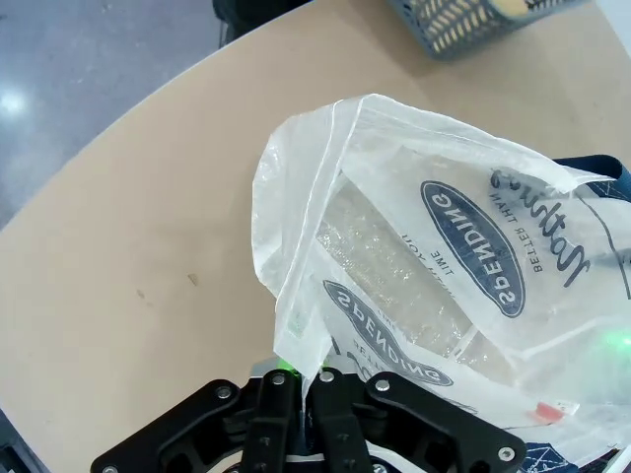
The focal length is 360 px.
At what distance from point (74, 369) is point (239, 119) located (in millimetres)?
343

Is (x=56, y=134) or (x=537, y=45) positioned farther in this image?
(x=56, y=134)

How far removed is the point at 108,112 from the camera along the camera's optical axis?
117.8 centimetres

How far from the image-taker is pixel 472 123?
1.230 feet

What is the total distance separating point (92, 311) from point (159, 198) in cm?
14.9

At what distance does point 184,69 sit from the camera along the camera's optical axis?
47.22 inches

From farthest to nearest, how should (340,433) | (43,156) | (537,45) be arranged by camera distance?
1. (43,156)
2. (537,45)
3. (340,433)

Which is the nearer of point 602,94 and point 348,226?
point 348,226

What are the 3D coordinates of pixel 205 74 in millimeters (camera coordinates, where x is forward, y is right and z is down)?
(342, -117, -179)

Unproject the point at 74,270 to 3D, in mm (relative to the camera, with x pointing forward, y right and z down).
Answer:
(333, -266, 32)

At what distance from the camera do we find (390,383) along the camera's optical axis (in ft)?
0.333

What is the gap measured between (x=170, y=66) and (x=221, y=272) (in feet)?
3.927

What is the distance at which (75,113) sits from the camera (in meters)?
1.162

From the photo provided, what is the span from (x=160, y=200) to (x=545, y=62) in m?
0.531

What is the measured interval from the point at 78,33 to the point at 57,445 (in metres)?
1.612

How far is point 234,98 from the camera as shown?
0.346 m

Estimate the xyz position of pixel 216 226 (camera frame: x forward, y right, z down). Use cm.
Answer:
(34.9, -9.9, -1.5)

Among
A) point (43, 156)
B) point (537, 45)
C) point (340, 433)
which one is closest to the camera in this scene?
point (340, 433)

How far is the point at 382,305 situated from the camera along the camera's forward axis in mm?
351

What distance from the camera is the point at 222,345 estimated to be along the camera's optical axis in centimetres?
35.2

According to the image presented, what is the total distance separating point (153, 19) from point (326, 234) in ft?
4.626

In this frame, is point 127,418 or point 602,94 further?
point 602,94

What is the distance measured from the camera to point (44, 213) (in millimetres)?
326
